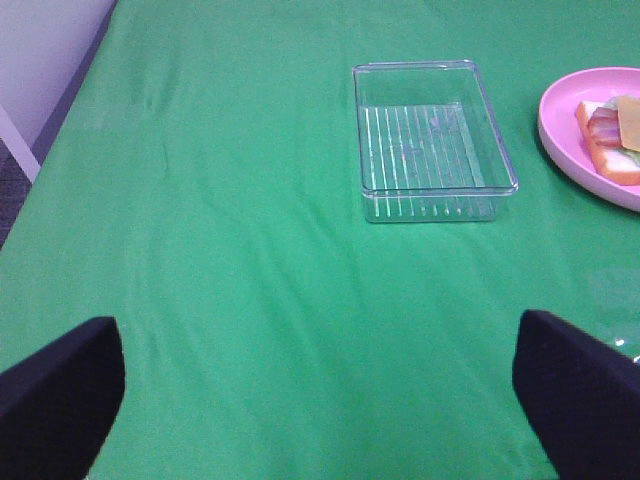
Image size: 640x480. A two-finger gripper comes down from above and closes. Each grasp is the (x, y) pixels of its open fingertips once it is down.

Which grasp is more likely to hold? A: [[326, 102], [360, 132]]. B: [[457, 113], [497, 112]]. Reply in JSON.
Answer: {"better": "B", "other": "misses"}

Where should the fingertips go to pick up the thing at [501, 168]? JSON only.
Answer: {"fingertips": [[461, 137], [505, 129]]}

